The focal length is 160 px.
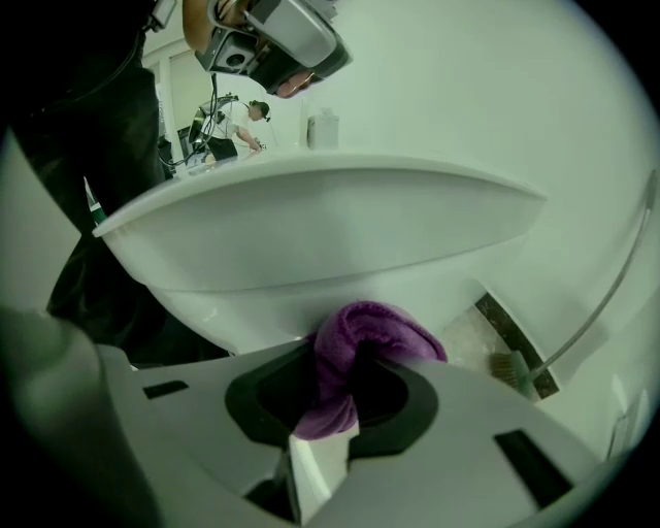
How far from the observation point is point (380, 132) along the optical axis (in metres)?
0.840

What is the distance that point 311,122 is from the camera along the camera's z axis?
2.685 feet

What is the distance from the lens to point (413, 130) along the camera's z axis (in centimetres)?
62.2

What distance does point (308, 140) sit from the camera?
0.929m

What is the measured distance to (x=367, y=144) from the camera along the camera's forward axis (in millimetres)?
994
